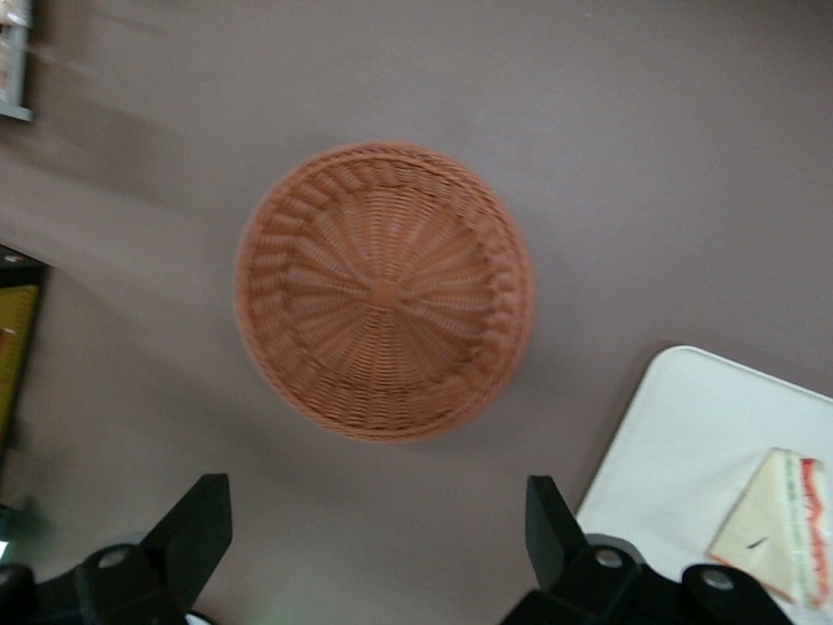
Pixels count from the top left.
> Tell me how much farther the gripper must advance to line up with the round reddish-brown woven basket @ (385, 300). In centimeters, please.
37.5 cm.
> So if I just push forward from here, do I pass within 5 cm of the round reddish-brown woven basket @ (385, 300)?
Yes.
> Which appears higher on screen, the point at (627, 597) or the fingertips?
The fingertips.
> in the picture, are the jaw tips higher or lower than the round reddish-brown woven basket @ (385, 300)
Lower.
